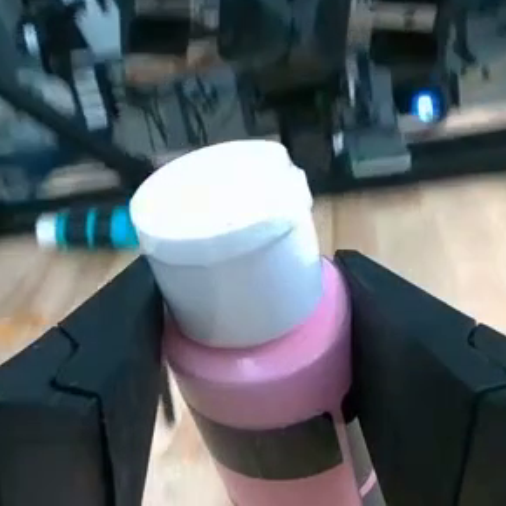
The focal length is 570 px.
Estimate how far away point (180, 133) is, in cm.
176.3
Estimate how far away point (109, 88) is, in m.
1.714
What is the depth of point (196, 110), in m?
1.818
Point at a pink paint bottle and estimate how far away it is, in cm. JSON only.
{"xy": [250, 285], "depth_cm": 7.8}
